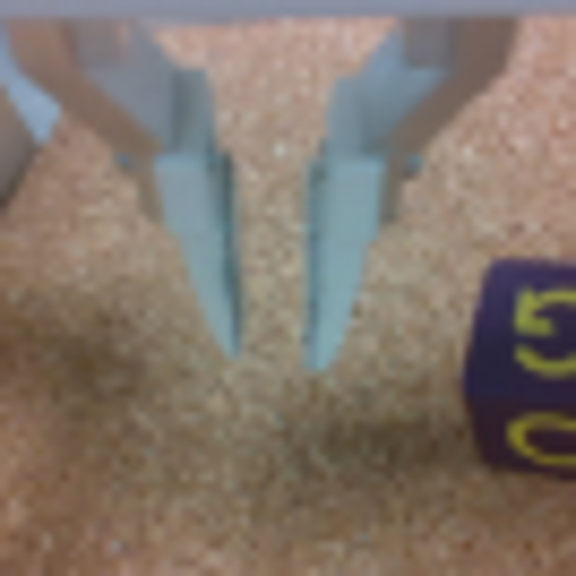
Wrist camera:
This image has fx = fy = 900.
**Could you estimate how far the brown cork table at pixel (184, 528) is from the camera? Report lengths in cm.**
21.9 centimeters

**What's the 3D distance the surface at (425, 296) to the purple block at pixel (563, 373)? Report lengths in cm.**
7.0 centimeters

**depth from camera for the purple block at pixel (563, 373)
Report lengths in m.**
0.175 meters

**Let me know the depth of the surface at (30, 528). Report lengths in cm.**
22.9 centimeters

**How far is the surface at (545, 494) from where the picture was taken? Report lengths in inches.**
7.9 inches

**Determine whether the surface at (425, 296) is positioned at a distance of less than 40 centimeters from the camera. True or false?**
true

